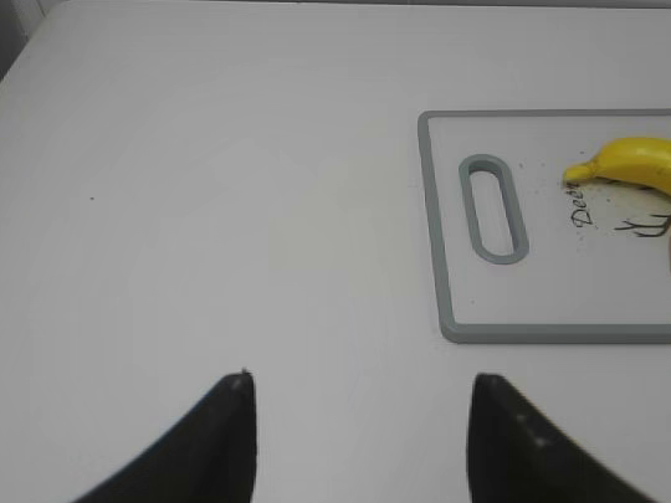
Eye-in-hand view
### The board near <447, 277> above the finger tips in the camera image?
yes

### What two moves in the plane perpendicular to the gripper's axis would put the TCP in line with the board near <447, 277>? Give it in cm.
6.1 to the right / 8.4 down

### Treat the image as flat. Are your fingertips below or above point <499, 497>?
above

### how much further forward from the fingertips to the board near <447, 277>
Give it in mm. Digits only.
282

